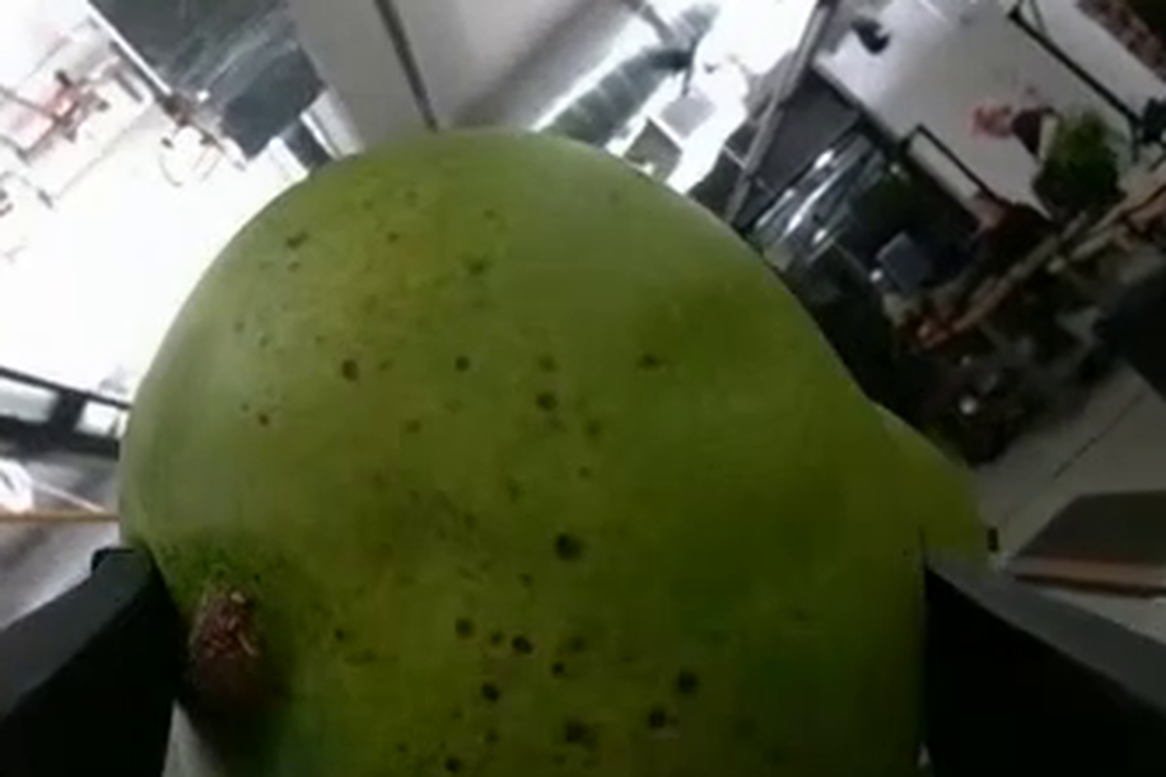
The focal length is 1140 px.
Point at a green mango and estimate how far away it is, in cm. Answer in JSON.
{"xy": [540, 586], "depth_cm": 8.5}
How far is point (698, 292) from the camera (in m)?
0.094
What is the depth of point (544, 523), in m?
0.086
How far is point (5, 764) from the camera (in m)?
0.072
